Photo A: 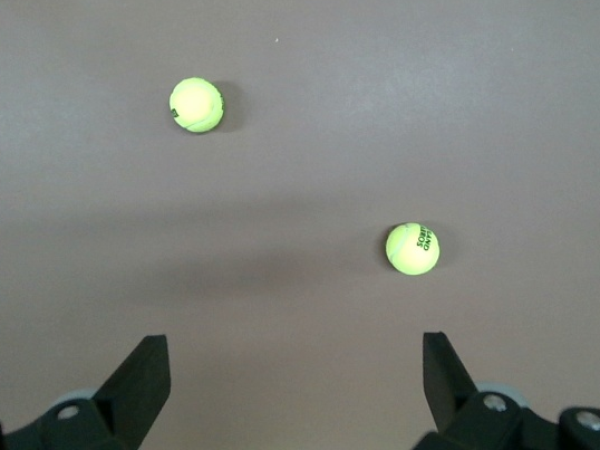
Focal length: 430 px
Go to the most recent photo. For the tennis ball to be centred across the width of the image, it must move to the left.
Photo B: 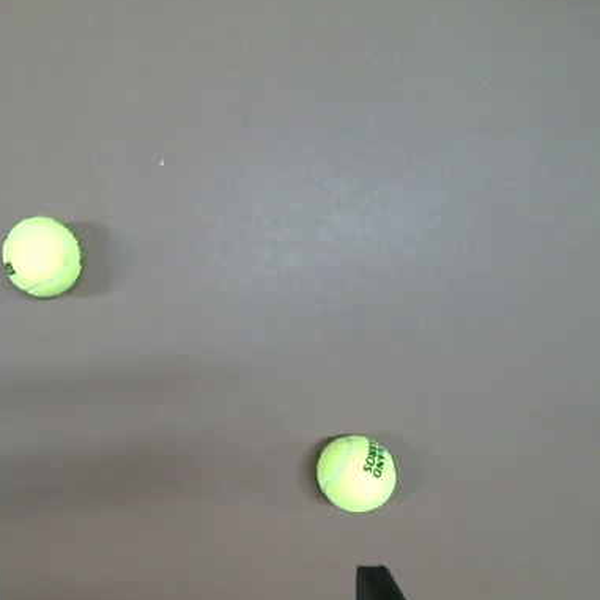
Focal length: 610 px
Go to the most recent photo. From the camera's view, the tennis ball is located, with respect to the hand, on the left.
